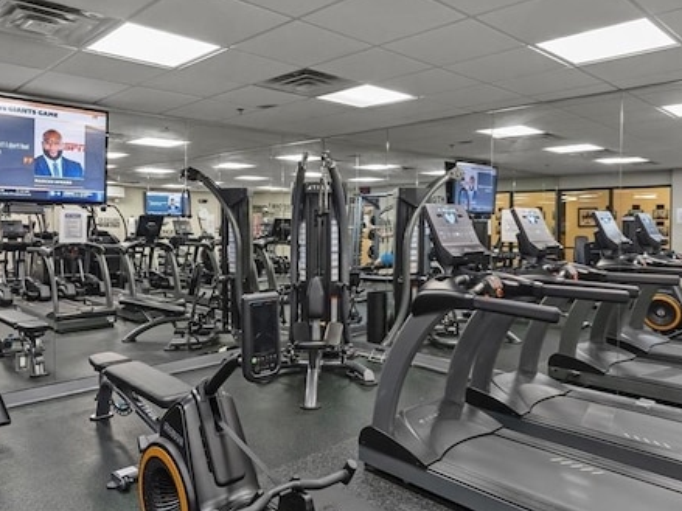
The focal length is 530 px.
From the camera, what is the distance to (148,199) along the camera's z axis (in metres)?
5.59

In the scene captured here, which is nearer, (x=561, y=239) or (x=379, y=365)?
(x=379, y=365)

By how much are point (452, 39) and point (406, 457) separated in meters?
2.76

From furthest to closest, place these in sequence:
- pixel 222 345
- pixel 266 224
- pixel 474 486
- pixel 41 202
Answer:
pixel 266 224 → pixel 222 345 → pixel 41 202 → pixel 474 486

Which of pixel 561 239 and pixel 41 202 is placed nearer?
pixel 41 202

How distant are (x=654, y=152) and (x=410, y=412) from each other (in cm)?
434

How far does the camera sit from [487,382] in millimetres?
3412

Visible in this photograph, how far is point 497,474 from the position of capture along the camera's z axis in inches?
99.0

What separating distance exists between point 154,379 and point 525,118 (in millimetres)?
5050

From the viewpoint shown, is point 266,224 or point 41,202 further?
point 266,224

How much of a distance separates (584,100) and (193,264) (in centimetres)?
472

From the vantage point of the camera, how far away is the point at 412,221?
16.0 ft

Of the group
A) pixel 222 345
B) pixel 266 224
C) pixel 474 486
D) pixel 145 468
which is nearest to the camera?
pixel 145 468

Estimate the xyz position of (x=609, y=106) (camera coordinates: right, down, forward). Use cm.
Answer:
(267, -149, 538)

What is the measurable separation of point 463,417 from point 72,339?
4.09m

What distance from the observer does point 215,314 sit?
5.97m

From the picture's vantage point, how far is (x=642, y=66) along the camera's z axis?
440 centimetres

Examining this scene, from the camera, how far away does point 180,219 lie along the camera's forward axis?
581 cm

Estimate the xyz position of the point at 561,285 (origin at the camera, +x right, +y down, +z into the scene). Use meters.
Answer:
(0.98, 0.13, 2.41)

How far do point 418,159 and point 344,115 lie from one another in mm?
1637

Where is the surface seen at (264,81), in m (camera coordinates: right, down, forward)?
(-0.68, -1.56, 4.69)

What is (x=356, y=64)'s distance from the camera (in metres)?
4.25

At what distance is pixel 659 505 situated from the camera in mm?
2302
